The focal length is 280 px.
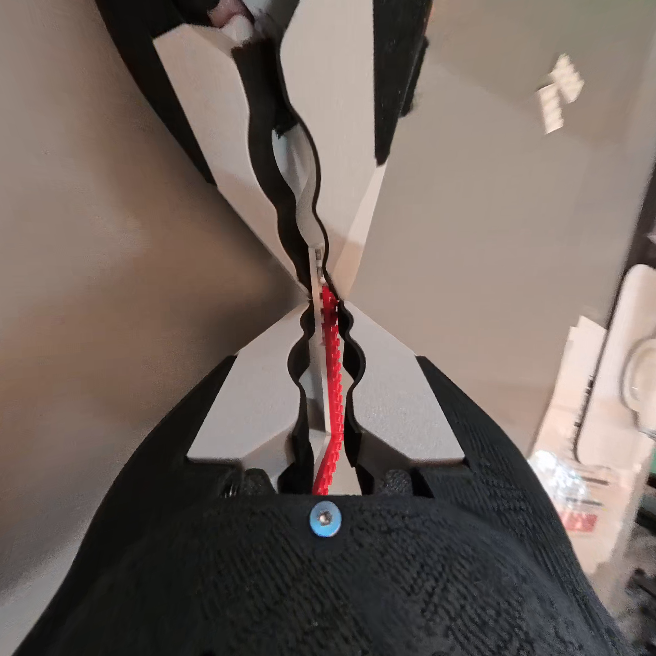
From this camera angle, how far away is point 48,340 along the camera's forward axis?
0.426 ft

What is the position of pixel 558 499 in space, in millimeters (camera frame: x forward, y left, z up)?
(303, -253, -189)

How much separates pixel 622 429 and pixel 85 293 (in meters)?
0.520

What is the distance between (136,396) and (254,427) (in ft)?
0.368

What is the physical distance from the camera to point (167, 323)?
5.78 inches

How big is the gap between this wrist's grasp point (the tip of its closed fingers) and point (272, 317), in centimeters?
3.7

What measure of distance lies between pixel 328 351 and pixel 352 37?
4.44 inches

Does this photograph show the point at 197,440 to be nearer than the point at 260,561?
No

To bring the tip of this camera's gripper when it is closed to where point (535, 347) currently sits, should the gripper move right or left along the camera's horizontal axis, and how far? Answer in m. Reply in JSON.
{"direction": "right", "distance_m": 0.194}

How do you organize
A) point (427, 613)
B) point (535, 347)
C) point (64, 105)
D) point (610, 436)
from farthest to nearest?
point (610, 436) > point (535, 347) > point (64, 105) > point (427, 613)

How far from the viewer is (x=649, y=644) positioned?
260.0 centimetres

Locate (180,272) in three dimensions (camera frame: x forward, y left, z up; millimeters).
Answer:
(146, 78, 29)

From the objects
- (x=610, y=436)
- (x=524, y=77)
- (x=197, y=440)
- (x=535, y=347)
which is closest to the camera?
(x=197, y=440)

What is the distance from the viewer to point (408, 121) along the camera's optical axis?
0.180 m

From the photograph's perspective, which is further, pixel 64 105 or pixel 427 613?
pixel 64 105

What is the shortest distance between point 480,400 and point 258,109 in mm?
256

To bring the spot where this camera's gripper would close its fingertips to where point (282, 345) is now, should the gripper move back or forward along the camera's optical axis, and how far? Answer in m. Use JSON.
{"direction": "back", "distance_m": 0.053}

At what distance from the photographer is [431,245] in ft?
0.658

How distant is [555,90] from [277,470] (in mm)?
332

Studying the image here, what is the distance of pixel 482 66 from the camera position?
7.67 inches

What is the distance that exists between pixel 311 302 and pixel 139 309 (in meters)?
0.090

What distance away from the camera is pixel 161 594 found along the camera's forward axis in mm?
42

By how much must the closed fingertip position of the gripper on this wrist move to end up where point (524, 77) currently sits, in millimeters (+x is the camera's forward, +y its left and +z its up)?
(57, -151, 178)

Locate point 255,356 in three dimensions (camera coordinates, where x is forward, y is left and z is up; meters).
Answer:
(0.096, 0.025, -0.010)

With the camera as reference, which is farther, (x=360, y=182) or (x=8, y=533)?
(x=8, y=533)

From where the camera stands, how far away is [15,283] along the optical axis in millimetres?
123

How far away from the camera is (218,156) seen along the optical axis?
0.314 ft
